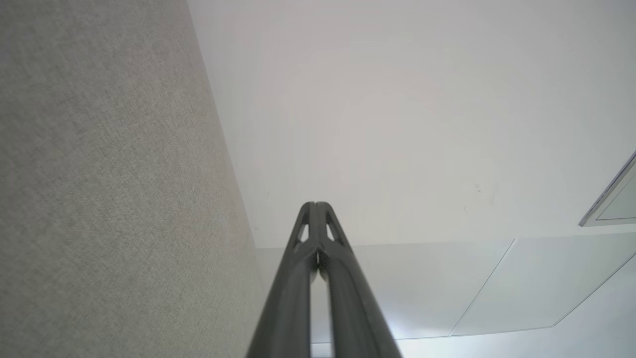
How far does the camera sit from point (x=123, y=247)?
approximately 17.8 centimeters
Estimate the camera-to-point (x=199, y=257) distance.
approximately 28.8 centimeters
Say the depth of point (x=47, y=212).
approximately 12.7 centimeters
